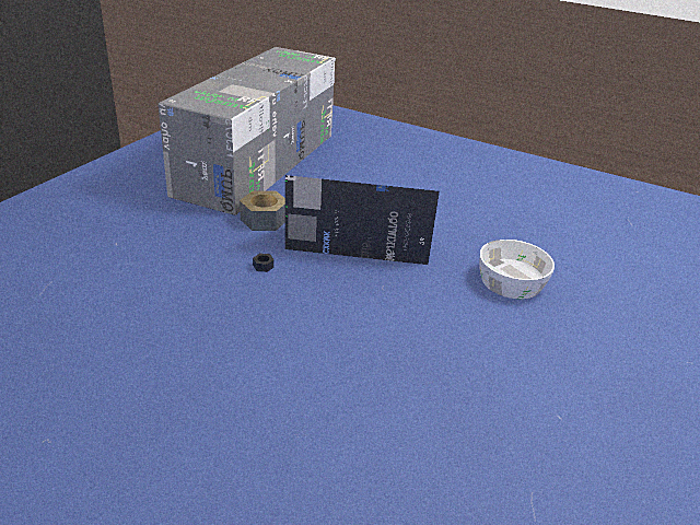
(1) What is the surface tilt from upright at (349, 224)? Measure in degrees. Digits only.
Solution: 0
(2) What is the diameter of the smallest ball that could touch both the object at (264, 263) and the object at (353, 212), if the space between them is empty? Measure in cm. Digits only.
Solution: 2.0
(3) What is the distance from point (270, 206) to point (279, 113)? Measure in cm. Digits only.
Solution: 8.1
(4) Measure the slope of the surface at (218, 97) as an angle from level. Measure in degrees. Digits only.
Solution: 0
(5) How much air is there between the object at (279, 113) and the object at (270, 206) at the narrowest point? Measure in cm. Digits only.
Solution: 0.6
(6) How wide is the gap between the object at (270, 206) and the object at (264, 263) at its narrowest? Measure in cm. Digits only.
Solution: 4.2
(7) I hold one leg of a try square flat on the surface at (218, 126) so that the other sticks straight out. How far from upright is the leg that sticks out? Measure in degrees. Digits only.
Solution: 90
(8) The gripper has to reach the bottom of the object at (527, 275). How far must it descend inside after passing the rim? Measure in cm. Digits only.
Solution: 1.4
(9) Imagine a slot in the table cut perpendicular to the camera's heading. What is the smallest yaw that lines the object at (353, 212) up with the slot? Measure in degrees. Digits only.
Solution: 6
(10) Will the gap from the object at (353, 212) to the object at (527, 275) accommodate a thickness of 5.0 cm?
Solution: no
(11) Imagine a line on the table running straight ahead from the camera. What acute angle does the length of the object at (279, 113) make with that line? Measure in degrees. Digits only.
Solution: 20
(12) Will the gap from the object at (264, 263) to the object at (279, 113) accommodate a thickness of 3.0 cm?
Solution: yes
